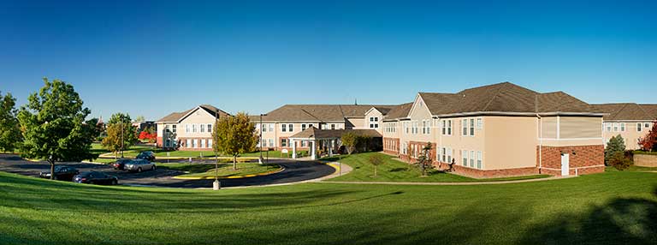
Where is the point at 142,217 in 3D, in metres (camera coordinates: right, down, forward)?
(-5.45, 2.77, 10.95)

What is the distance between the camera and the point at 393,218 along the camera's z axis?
13141 millimetres

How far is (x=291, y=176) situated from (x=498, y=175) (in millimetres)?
17296

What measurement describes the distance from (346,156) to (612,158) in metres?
29.8

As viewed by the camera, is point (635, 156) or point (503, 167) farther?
point (635, 156)

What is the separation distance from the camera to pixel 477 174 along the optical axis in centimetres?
2889

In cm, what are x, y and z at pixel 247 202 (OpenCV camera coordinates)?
(-353, 350, 1634)

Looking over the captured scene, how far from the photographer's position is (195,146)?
223 feet

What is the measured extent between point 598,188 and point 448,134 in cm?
1381

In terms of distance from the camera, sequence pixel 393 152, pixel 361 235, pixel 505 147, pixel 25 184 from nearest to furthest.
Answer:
pixel 361 235 < pixel 25 184 < pixel 505 147 < pixel 393 152

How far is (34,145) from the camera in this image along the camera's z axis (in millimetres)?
31078

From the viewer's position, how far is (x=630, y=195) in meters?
17.4

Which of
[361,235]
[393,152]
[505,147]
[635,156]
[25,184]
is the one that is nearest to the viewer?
[361,235]

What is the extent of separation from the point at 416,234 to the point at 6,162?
6019 cm

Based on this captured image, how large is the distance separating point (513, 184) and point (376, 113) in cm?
3932

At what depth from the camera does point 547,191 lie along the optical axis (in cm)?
2053

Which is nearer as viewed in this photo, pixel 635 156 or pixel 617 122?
pixel 635 156

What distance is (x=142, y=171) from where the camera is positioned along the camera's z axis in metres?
39.4

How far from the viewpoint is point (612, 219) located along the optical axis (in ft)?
41.9

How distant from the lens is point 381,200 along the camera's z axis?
1811 centimetres

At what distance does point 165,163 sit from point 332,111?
107 feet

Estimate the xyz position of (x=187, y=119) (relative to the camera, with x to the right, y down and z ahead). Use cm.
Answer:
(-2557, -54, 6794)

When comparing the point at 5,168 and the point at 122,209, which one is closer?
the point at 122,209
